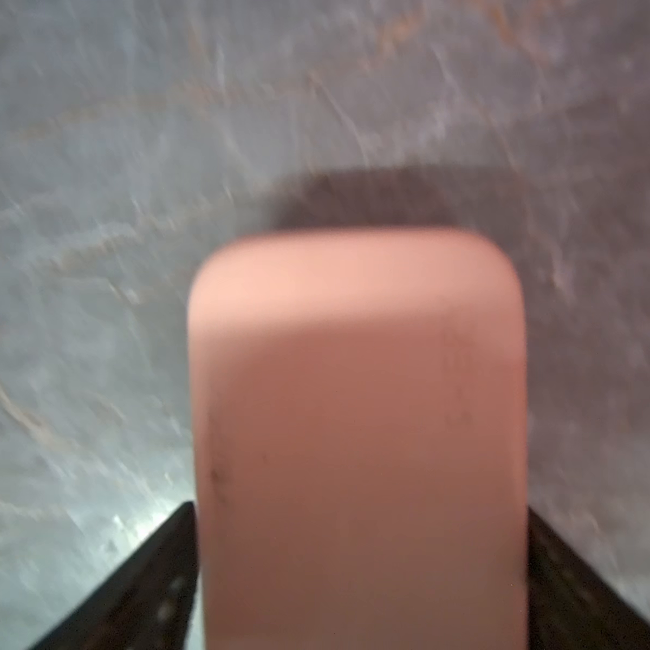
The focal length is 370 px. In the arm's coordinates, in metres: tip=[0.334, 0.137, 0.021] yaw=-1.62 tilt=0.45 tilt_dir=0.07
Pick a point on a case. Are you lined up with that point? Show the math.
Case: pixel (357, 421)
Going straight down, the gripper lands at: (352, 527)
Error right in the image ≈ 0.001 m
Error up in the image ≈ 0.032 m
Image right, in the arm's axes = (cos(yaw), sin(yaw)) = (cos(-1.62), sin(-1.62)) = (-0.049, -0.999)
Image up, in the arm's axes = (-sin(yaw), cos(yaw)) = (0.999, -0.049)
Move = error right * image right + error up * image up = 0.001 * (-0.049, -0.999) + 0.032 * (0.999, -0.049) = (0.032, -0.003) m
Target = tip + move = (0.334, 0.137) + (0.032, -0.003) = (0.366, 0.134) m
Distance to move = sqrt(0.032^2 + (-0.003)^2) = 0.032 m
Lined up (within 0.02 m)? 0.032 >= 0.02, so no
